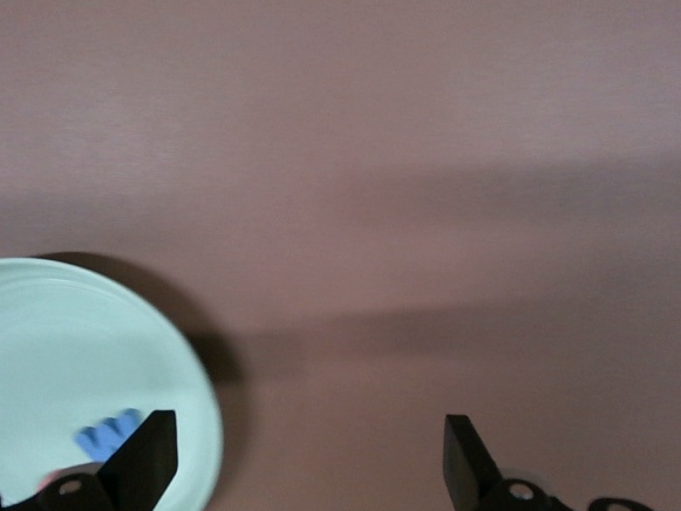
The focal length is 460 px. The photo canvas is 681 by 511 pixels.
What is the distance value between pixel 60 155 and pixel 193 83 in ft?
0.281

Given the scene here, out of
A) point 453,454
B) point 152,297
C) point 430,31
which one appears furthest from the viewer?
point 152,297

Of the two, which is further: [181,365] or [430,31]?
[181,365]

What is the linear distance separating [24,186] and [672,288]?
1.269ft

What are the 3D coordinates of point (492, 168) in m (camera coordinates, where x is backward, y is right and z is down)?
(-0.258, 0.086, -0.049)

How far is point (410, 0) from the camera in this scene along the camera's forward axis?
242mm

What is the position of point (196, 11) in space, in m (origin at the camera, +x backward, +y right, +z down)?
(-0.240, -0.076, -0.129)

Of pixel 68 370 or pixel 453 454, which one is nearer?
pixel 453 454

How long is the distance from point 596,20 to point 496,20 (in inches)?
2.13

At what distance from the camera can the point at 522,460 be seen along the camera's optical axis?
0.293m

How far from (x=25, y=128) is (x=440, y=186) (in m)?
0.233

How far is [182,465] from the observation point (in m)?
0.280

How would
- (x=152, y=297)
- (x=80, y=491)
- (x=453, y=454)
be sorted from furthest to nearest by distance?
(x=152, y=297) > (x=453, y=454) > (x=80, y=491)

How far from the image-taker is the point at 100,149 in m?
0.252

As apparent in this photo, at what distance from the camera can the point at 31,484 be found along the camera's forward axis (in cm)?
28.6

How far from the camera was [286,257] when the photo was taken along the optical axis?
26.5 centimetres

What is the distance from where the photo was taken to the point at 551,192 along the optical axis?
0.858 feet

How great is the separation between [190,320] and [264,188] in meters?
0.091

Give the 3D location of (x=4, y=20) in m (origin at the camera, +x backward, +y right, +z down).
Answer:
(-0.239, -0.177, -0.123)

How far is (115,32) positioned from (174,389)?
20.4 cm

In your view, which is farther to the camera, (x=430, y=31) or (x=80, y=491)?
(x=430, y=31)

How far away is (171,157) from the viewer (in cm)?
25.4

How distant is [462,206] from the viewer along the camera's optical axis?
262 mm
